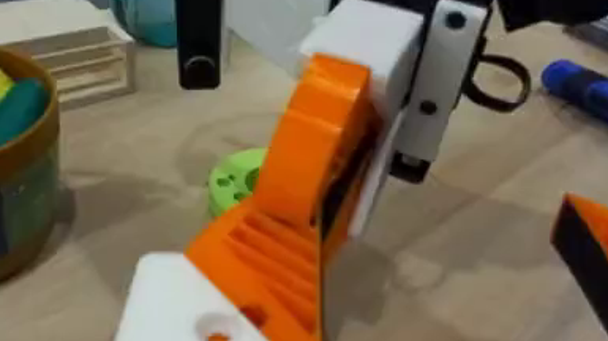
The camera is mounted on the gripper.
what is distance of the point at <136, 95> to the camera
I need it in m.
0.522 m, roughly.

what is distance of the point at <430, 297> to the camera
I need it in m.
0.380 m, roughly.

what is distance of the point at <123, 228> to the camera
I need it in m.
0.387 m, roughly.

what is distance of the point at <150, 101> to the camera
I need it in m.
0.516 m, roughly.

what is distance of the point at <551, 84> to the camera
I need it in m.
0.633 m, roughly.

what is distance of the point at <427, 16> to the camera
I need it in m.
0.227 m, roughly.

